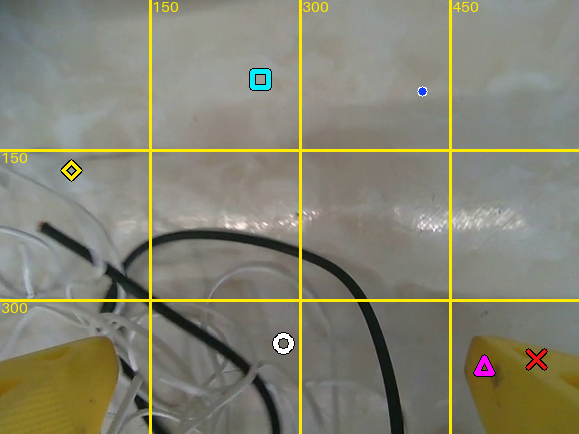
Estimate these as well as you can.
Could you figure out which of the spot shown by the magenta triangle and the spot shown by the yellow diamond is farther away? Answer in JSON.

{"estimate": "spot shown by the yellow diamond"}

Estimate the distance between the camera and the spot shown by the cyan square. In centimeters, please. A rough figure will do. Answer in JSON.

{"estimate_cm": 12}

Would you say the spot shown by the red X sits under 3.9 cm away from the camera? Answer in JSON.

{"estimate": false}

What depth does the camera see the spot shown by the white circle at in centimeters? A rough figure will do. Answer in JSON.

{"estimate_cm": 12}

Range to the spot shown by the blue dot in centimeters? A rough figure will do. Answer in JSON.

{"estimate_cm": 11}

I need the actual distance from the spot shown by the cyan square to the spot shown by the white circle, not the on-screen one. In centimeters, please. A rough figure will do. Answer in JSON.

{"estimate_cm": 9}

